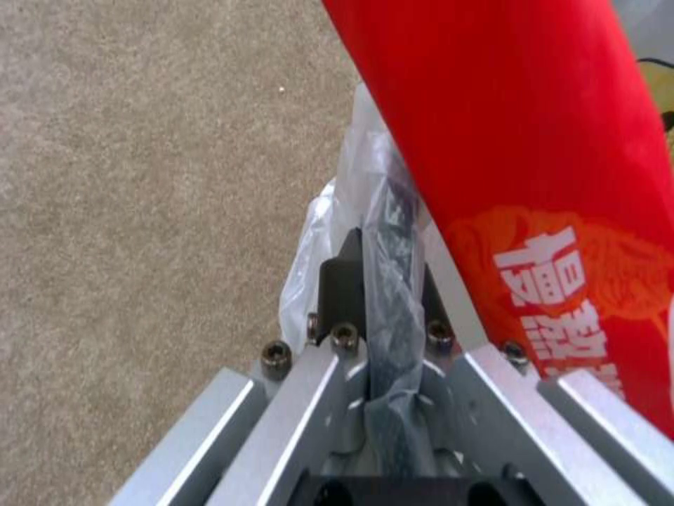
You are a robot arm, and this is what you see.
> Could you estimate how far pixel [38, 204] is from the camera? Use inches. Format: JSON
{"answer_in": 12.3}
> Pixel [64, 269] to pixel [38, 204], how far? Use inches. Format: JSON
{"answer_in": 2.2}
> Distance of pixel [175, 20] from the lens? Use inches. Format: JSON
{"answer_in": 15.5}
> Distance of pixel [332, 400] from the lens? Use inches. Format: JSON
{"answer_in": 3.3}
